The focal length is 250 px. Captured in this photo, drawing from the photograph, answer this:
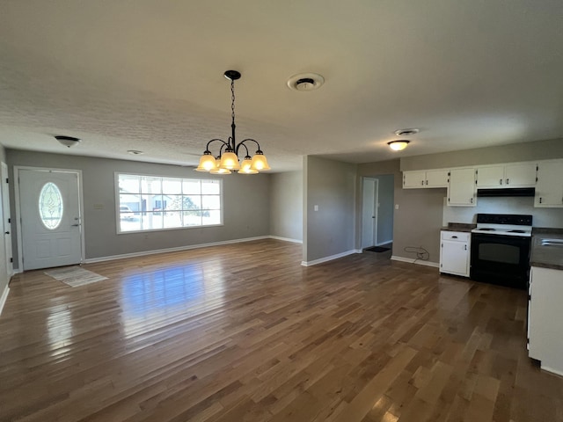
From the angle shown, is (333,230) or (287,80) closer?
(287,80)

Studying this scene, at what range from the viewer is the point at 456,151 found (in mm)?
4926

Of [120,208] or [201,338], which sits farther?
[120,208]

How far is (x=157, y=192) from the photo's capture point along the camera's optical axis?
7070mm

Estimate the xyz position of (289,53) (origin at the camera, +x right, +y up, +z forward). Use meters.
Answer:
(0.06, 1.06, 1.68)

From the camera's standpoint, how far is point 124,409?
1.79m

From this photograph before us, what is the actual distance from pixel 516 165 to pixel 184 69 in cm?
536

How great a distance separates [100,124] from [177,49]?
92.8 inches

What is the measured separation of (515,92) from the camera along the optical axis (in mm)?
2270

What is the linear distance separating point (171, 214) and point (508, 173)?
787 centimetres

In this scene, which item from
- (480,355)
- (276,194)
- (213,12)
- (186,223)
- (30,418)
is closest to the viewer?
(213,12)

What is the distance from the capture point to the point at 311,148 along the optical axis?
478 centimetres

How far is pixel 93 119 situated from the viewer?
120 inches

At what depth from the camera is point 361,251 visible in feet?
23.4

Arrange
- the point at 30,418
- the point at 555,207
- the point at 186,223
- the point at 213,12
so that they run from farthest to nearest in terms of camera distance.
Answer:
the point at 186,223, the point at 555,207, the point at 30,418, the point at 213,12

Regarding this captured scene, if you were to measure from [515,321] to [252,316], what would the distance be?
10.7 feet

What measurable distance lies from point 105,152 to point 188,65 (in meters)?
4.71

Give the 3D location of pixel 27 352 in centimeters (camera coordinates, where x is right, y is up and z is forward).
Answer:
(-253, -141, 248)

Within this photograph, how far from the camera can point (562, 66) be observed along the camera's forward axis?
5.98 ft

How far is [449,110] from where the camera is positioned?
8.87ft

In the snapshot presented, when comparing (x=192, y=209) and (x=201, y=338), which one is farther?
(x=192, y=209)

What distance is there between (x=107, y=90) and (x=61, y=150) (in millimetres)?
4208

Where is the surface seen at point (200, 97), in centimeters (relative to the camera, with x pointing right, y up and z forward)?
(-78, 110, 239)
